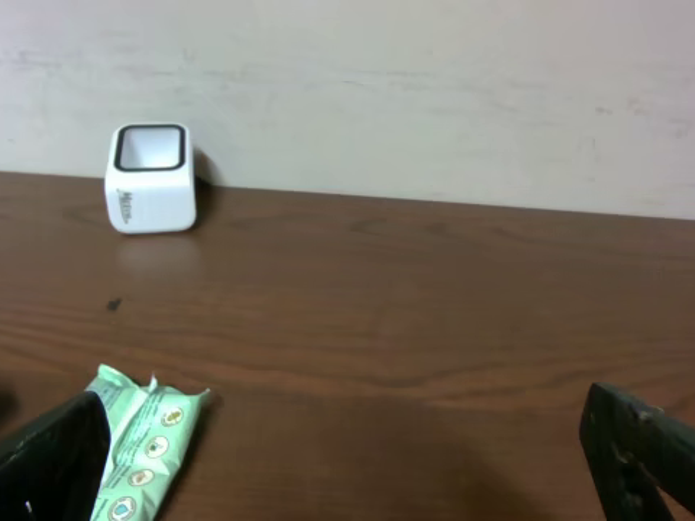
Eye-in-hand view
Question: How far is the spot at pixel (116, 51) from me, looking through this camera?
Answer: Depth: 54.1 centimeters.

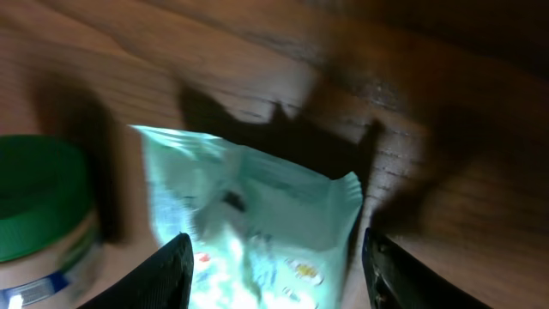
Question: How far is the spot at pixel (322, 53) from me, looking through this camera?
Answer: Depth: 7.7 centimeters.

